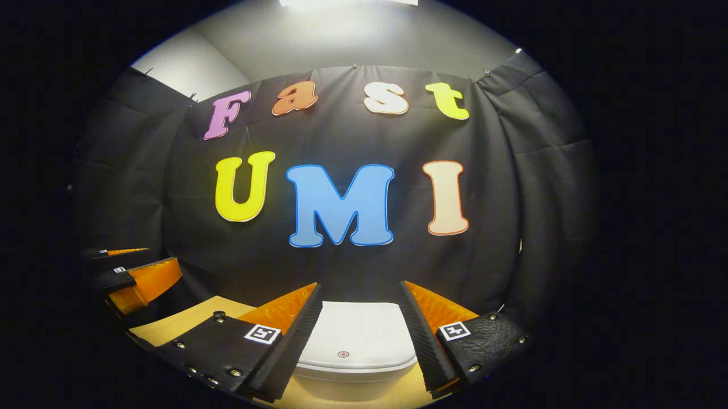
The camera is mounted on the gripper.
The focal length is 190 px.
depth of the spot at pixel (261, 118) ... 563 millimetres
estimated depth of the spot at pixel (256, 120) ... 562 millimetres
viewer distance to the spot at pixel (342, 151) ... 559 millimetres
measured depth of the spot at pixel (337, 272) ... 542 millimetres
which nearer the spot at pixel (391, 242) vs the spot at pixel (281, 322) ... the spot at pixel (281, 322)
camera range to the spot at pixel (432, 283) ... 558 millimetres
